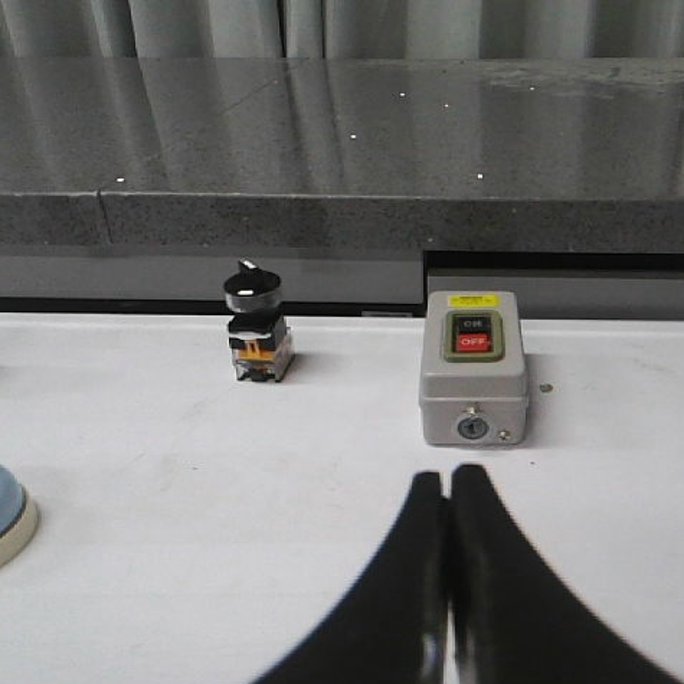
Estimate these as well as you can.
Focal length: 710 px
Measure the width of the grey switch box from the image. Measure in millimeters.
56
